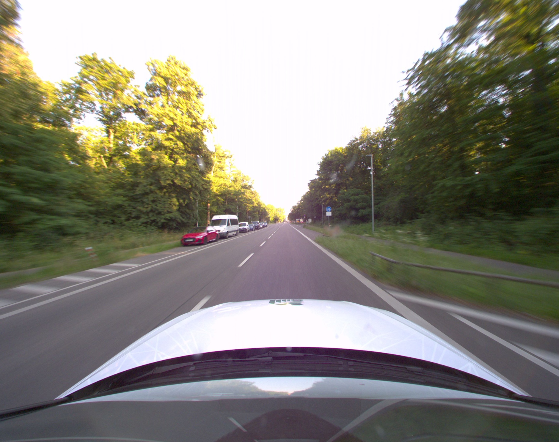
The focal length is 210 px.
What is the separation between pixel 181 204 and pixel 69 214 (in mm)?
10712

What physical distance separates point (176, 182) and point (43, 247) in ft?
38.5

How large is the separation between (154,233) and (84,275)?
13.8 metres

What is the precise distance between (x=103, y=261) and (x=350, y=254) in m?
10.7

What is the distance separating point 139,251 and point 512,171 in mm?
21873

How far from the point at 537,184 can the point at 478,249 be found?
5.66 m

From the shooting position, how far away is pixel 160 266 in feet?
25.3

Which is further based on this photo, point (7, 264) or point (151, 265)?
point (7, 264)

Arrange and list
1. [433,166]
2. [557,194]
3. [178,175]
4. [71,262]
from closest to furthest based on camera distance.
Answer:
[71,262] < [557,194] < [433,166] < [178,175]

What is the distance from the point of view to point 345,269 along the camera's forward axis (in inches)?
250

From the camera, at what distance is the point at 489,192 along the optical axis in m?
12.8

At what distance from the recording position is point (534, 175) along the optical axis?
11.1m

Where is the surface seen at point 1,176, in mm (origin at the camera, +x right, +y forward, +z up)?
(-15300, 11362, 2301)

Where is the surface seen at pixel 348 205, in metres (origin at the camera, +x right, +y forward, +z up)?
(9.96, 32.01, 2.15)

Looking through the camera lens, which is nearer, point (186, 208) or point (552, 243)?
point (552, 243)

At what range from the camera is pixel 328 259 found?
311 inches

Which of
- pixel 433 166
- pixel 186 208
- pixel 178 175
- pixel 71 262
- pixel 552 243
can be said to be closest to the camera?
pixel 552 243

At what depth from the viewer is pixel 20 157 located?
11.1 m

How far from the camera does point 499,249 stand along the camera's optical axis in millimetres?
9184

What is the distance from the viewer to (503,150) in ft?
35.5

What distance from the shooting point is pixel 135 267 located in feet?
25.2

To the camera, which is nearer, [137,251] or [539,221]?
[539,221]

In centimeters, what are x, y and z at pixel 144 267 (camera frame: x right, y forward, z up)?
(-504, 760, -171)
